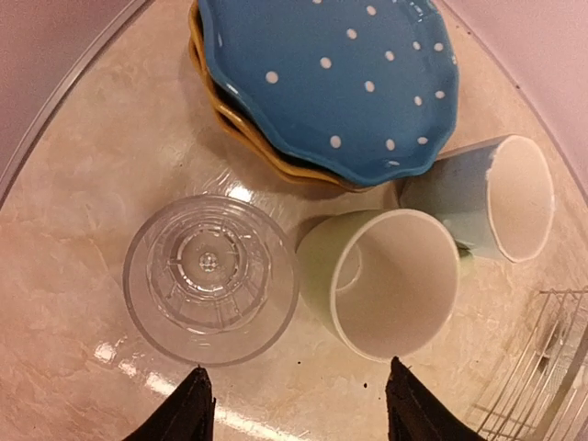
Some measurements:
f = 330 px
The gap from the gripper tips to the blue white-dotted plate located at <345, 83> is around 16 cm.
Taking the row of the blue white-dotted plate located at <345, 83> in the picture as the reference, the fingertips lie below it.
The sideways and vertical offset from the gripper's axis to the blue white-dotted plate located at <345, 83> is 3 cm right and 8 cm up.
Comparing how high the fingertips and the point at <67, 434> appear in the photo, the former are higher.
